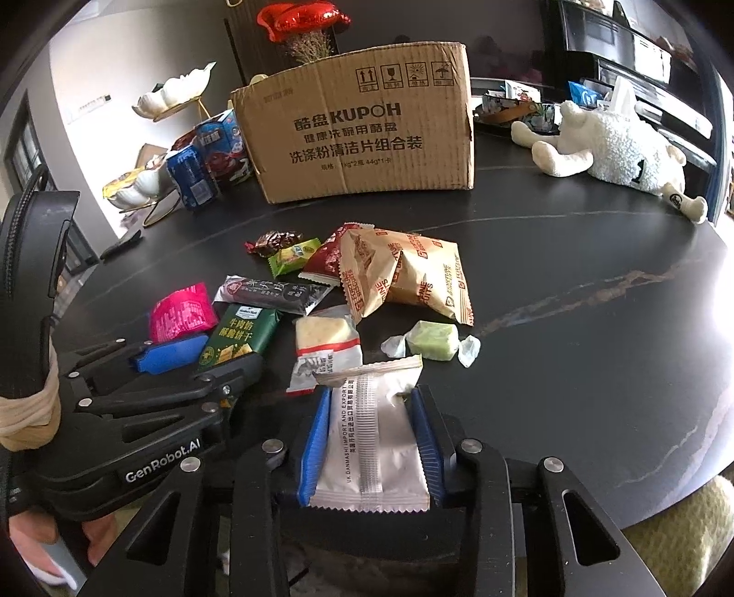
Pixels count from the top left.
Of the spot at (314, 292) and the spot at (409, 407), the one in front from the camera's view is the spot at (409, 407).
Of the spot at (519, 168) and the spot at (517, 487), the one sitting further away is the spot at (519, 168).
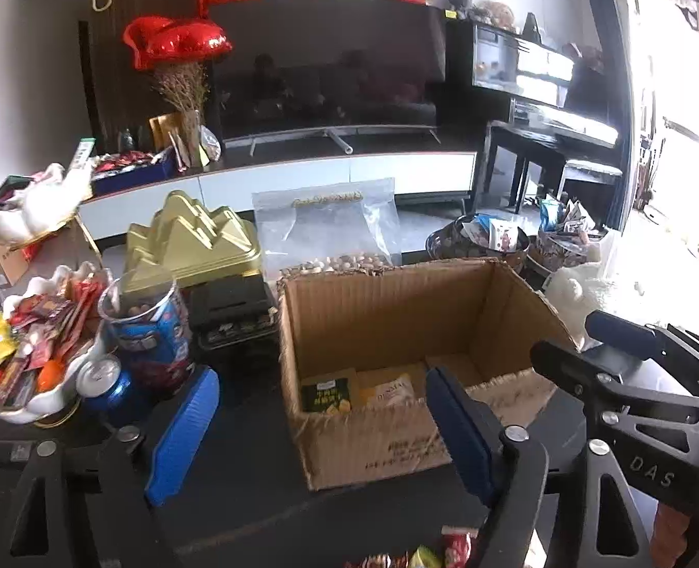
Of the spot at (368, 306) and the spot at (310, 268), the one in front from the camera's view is the spot at (368, 306).
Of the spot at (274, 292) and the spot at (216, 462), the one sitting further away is the spot at (274, 292).
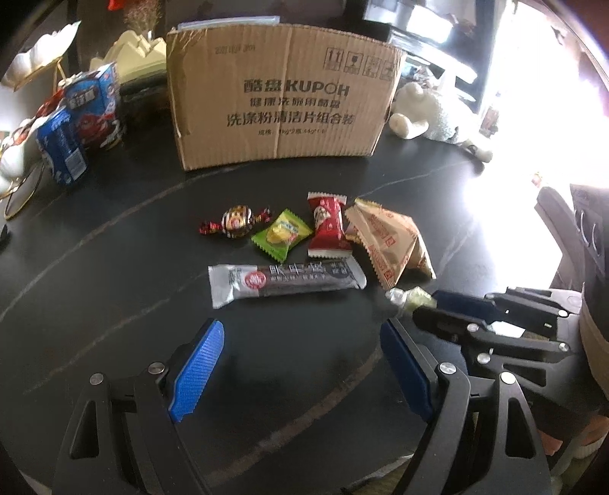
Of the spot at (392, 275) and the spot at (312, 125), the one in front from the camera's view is the spot at (392, 275).
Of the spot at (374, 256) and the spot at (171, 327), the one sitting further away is the spot at (374, 256).
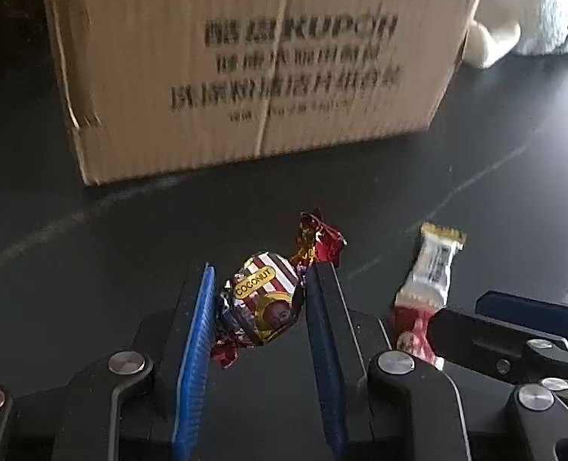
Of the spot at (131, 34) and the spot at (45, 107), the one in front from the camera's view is the spot at (131, 34).
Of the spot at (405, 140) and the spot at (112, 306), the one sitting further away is the spot at (405, 140).
